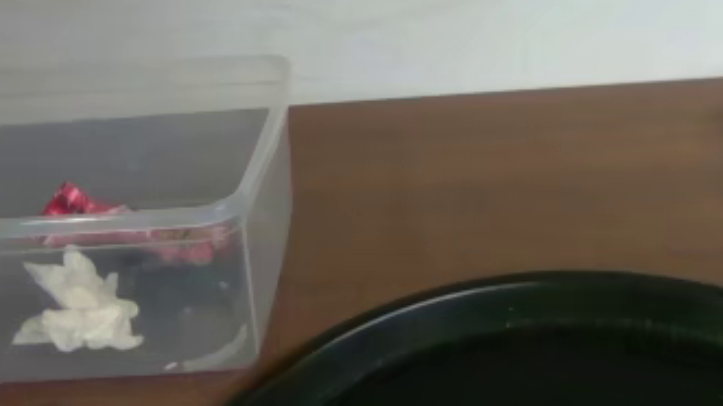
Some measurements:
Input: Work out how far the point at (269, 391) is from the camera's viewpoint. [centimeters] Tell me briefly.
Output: Measured from the camera, the point at (269, 391) is 30.5 centimeters away.
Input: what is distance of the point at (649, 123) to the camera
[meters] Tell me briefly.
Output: The point at (649, 123) lies at roughly 0.546 meters from the camera.
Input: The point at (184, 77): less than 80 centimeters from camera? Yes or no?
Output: yes
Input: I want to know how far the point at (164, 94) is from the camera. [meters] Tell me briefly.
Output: The camera sees the point at (164, 94) at a depth of 0.457 meters.
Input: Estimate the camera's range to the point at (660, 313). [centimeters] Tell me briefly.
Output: The camera is separated from the point at (660, 313) by 34.0 centimeters.
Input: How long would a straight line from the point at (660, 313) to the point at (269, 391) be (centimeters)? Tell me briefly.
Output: Going straight from the point at (660, 313) to the point at (269, 391) covers 19.1 centimeters.
